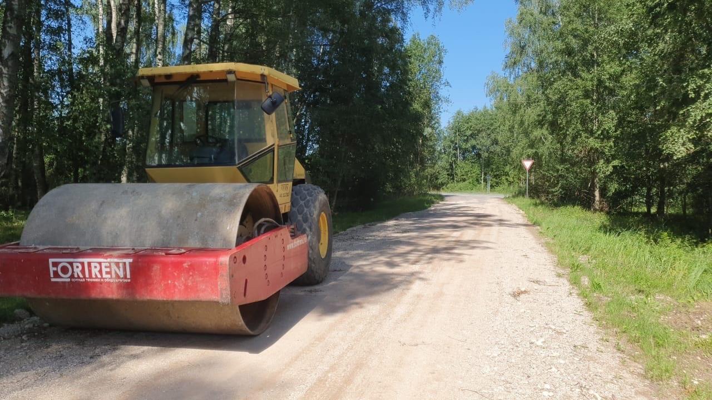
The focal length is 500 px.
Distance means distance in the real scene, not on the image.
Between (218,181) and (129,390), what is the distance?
2.62 metres

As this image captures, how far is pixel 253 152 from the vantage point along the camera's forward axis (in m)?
5.84

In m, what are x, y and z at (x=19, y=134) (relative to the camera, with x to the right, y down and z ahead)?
(-9.80, -1.92, 14.51)

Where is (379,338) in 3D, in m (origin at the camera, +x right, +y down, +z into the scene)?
(0.23, 1.35, 4.84)

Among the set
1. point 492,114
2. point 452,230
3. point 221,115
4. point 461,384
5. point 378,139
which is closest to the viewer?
point 461,384

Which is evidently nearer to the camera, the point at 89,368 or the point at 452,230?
the point at 89,368

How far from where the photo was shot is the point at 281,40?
54.5 ft

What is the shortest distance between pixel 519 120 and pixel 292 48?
16.0m

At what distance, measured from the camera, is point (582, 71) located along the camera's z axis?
18.9m

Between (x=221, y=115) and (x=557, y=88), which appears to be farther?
(x=557, y=88)

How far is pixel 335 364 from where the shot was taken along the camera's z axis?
13.8 feet

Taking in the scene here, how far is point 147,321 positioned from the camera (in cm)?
448

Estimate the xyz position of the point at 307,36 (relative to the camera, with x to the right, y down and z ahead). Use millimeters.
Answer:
(-1734, -5815, 17766)

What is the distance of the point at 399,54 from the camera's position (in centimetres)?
1962

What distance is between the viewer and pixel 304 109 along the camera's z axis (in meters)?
19.0

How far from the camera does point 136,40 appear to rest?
1716 cm

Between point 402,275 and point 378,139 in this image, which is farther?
point 378,139

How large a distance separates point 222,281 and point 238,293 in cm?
20

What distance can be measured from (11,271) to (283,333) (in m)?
2.40

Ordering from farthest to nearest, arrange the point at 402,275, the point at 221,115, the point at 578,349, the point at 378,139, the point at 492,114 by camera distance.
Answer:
the point at 492,114
the point at 378,139
the point at 402,275
the point at 221,115
the point at 578,349

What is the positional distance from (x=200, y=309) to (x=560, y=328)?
12.0ft

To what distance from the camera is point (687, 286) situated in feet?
23.7

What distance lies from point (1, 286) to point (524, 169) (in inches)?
1309
